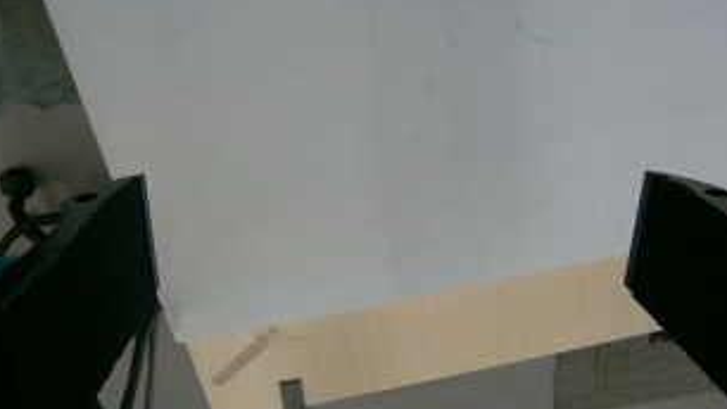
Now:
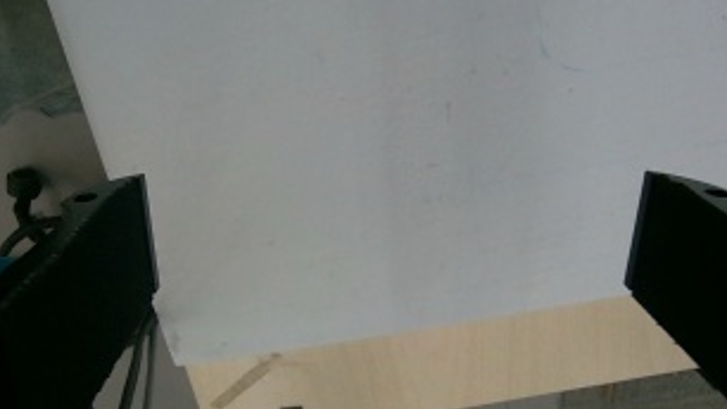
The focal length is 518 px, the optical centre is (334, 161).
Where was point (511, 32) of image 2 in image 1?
[486, 7]
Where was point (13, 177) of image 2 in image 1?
[6, 176]
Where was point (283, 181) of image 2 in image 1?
[274, 159]
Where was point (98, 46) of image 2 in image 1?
[90, 33]
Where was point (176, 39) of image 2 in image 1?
[166, 23]
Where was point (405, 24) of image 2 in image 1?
[384, 3]
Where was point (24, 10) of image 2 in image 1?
[15, 3]
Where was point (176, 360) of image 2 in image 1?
[177, 337]
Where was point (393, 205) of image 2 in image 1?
[380, 178]
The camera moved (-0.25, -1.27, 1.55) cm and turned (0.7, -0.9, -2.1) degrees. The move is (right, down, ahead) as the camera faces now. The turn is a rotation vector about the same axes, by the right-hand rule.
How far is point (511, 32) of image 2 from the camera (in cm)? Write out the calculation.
Same point in image 1: (486, 7)
Lens distortion: small
Without the rotation = (486, 7) rotated by (-0.7, 0.9, 2.1) degrees = (500, 19)
Disparity in y = 19 − 32 = -13 px
Pixels from centre = 19 − 161 = -142 px
Depth = (focal length × move down − pixels from centre × move ahead) ÷ disparity = (518 × (-1.27) − (-142) × 1.55) ÷ (-13) = (-657.86 − (-220.1)) ÷ (-13) = -437.76 ÷ (-13) = 33.7 cm
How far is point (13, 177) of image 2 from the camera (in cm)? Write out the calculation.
Same point in image 1: (6, 176)
Lens distortion: small
Without the rotation = (6, 176) rotated by (-0.7, 0.9, 2.1) degrees = (17, 170)
Disparity in y = 170 − 177 = -7 px, too small to triangulate
Depth ≈ 95.1 cm
